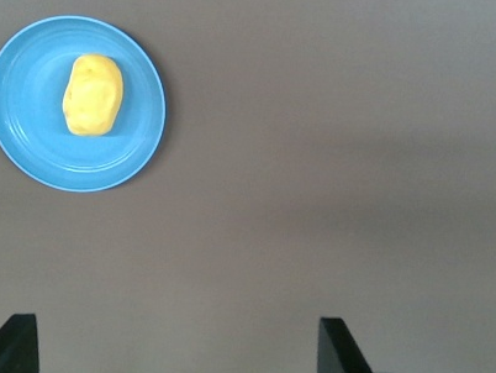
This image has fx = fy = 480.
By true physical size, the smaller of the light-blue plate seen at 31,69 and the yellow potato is the yellow potato.
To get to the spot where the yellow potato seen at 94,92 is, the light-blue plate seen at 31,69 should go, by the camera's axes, 8 centimeters right, 3 centimeters down and 4 centimeters back.
